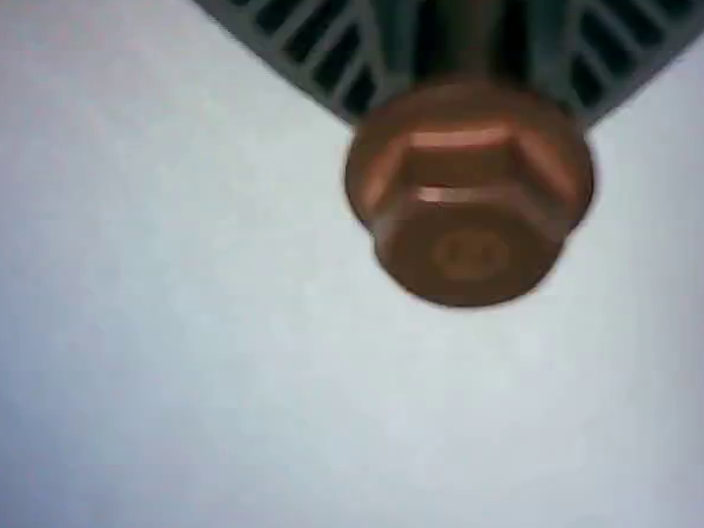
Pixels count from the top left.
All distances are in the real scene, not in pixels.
How far is the point at (622, 478) located from the point at (239, 508)? A rough figure will do. 8in.
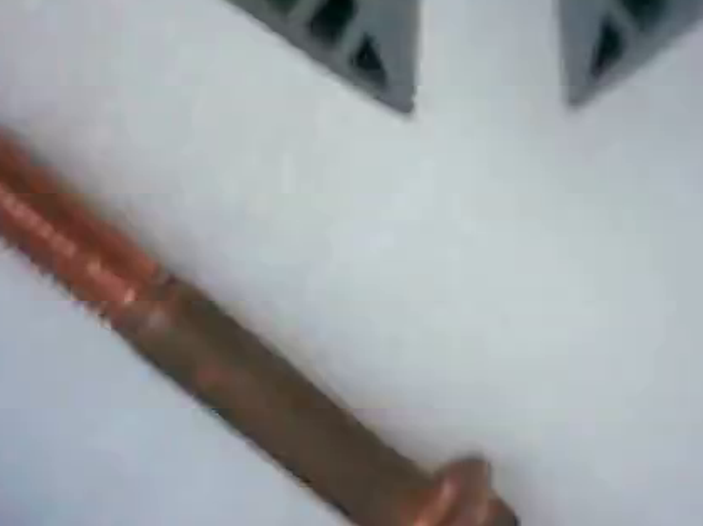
How far is the point at (540, 506) located from the point at (429, 454)? A rough figure will do. 1in.
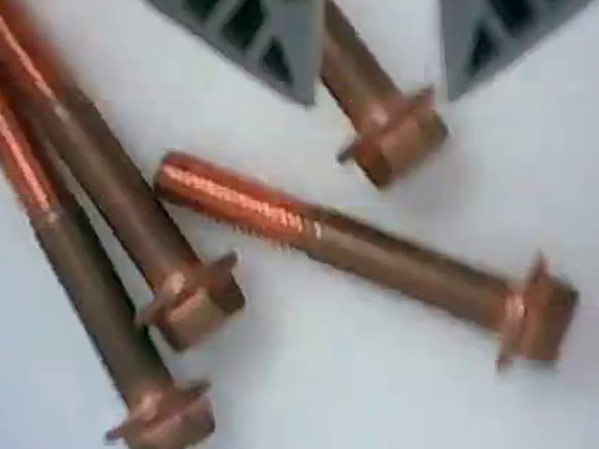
How far is the point at (2, 372) located from the point at (86, 381)? A rough figure will do. 1in.
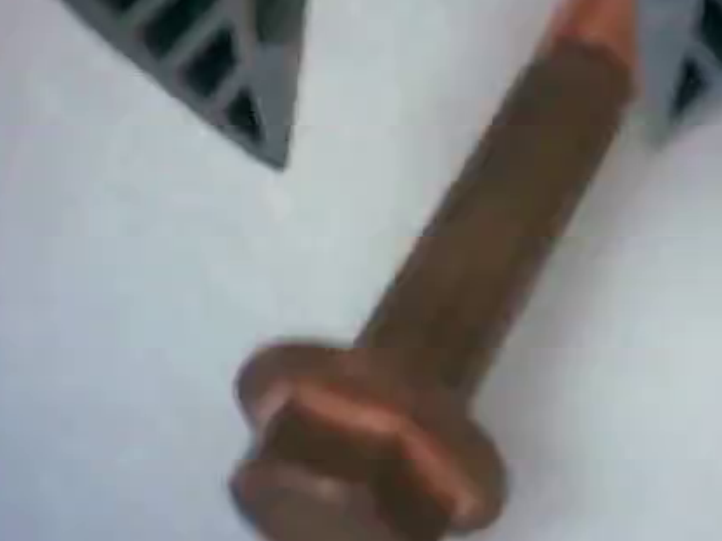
How far is the point at (279, 211) located from the sheet located at (49, 451)? A rough figure will do. 3in.
